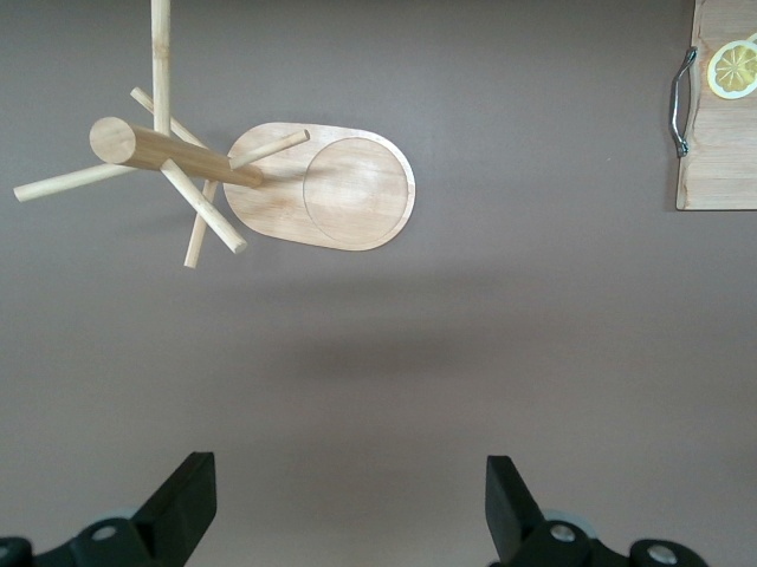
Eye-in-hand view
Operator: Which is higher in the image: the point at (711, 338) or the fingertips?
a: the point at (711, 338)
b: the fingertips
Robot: a
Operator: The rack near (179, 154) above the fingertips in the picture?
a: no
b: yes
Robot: b
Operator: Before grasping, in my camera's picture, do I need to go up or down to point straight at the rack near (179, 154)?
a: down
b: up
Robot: b
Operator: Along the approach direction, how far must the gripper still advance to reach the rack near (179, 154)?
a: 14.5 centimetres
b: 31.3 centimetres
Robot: a
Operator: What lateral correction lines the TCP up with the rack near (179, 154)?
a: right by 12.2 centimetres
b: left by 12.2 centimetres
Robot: b
